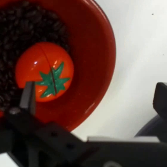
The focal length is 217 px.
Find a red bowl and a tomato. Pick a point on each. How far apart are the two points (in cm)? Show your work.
Red bowl: at (94, 52), depth ~ 21.1 cm
Tomato: at (44, 71), depth ~ 20.3 cm
Offset in the image plane ~ 5.2 cm
Depth offset = 21.1 - 20.3 = 0.8 cm
Total distance = sqrt(offset in the image plane**2 + depth offset**2) = sqrt(5.2**2 + 0.8**2) = 5.3 cm
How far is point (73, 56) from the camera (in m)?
0.235
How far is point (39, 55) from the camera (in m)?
0.202
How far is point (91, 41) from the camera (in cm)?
20.9
